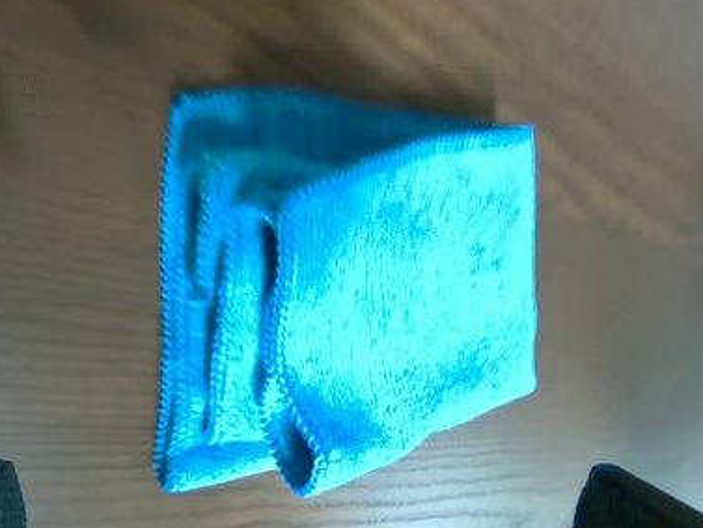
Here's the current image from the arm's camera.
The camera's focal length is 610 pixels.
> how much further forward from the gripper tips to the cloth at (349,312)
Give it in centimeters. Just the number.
8.7
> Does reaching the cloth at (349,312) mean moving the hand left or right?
right
